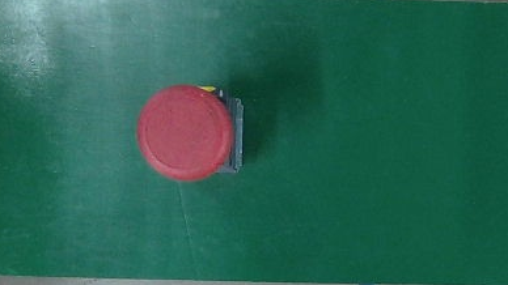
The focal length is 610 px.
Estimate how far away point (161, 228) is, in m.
0.32
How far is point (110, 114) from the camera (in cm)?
31.6
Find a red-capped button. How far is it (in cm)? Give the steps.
Pixel: (185, 127)
Edges: (138, 132), (233, 132)
Apparent size = 233 − 138 = 95 px
Actual size ≈ 4.0 cm
Depth = focal length × actual size ÷ apparent size = 610 × 4.0 ÷ 95 = 25.7 cm
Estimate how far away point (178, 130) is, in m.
0.26
